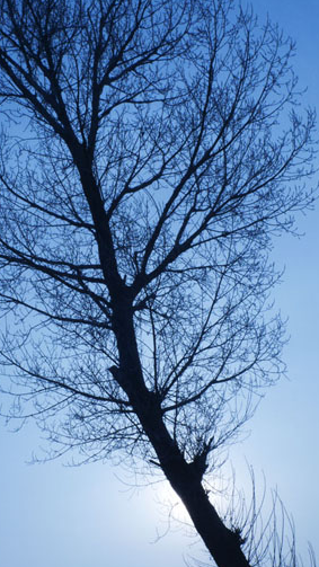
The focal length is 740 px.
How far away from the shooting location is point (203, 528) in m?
5.93

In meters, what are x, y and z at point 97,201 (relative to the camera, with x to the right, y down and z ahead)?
(-0.63, -0.82, 7.43)

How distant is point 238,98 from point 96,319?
8.77 feet

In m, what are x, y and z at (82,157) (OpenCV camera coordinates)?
(-0.78, -1.26, 7.52)

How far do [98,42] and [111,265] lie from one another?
8.09 ft

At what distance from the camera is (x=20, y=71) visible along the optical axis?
774 cm

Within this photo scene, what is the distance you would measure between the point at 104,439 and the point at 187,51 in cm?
416

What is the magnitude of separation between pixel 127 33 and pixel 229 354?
3.64 meters

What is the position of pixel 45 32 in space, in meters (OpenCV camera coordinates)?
(-1.18, -2.58, 7.76)

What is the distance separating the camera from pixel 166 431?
6.30 m

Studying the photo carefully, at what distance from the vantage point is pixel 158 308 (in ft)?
22.8

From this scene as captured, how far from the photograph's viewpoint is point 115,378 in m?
6.51

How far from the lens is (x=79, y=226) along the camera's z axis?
7.37 m

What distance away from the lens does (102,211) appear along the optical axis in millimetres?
7384

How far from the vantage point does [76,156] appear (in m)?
7.53

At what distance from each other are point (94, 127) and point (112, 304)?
1.98 m

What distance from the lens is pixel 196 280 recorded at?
7.20m
